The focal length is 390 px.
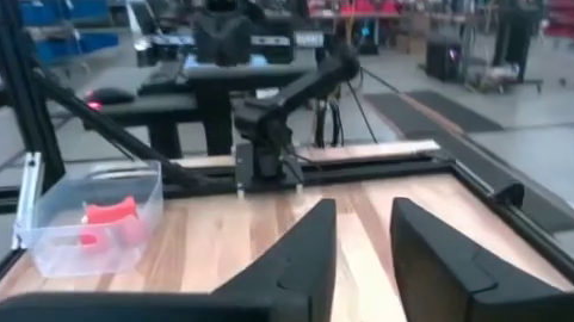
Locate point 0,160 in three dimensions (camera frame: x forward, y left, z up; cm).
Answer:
(348.3, 239.2, 0.8)

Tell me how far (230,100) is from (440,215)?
0.72m

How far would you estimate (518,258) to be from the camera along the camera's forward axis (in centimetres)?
52.5

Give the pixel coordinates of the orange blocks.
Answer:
(107, 221)

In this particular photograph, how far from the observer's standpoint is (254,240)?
0.61 m

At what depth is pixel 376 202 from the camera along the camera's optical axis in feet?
2.27

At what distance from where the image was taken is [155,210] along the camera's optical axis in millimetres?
663

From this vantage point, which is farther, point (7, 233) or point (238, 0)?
point (7, 233)

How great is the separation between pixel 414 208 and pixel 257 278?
0.165 feet

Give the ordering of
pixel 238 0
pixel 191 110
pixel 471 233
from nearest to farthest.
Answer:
pixel 238 0 → pixel 471 233 → pixel 191 110

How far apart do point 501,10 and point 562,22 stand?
1256mm

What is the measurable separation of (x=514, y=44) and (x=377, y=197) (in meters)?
5.51

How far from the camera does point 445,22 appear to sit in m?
5.44

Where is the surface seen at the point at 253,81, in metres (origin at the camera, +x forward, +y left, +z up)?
(1.099, 0.091, 0.224)

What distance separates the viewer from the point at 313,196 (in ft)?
2.38

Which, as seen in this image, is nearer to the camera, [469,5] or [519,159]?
[519,159]

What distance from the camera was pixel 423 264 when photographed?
78mm

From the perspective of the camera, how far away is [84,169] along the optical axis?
0.71m
